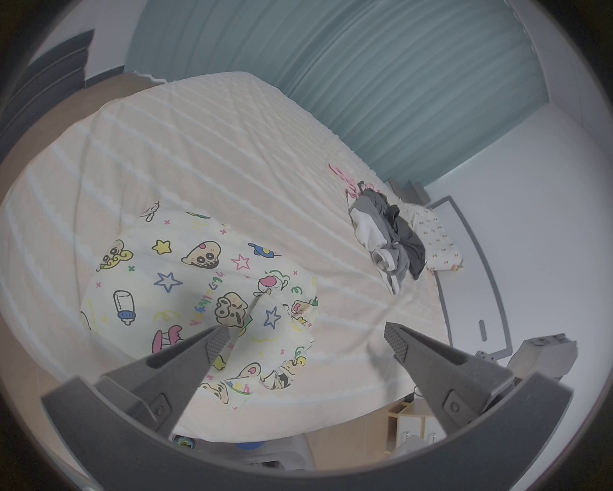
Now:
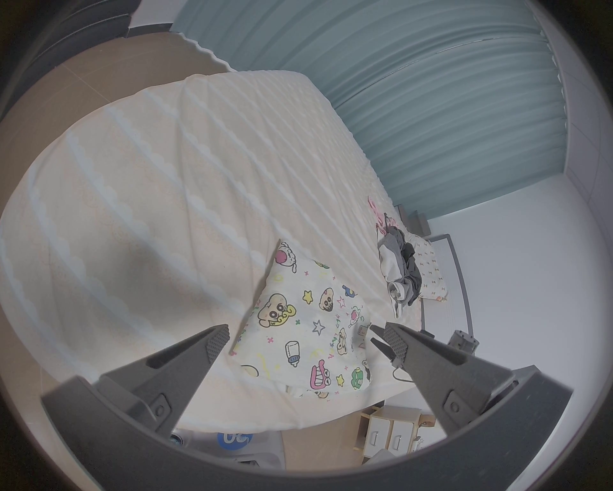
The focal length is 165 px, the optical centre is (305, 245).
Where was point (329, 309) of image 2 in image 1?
[208, 268]
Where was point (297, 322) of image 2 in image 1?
[135, 276]
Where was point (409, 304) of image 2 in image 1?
[414, 277]
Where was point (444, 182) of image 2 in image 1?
[429, 141]
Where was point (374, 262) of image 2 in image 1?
[340, 228]
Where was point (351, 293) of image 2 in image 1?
[268, 253]
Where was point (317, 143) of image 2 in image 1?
[245, 118]
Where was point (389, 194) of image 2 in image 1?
[375, 168]
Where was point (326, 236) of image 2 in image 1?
[239, 196]
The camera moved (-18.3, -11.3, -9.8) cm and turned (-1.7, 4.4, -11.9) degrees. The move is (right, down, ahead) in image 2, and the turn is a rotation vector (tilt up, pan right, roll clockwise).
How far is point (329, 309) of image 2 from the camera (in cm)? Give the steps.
Match in image 1: (208, 268)
Lens distortion: too large to triangulate
Depth by eye ~ 27.7 cm
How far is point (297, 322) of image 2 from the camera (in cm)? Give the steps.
Match in image 1: (135, 276)
Lens distortion: too large to triangulate
Depth by eye ~ 21.0 cm
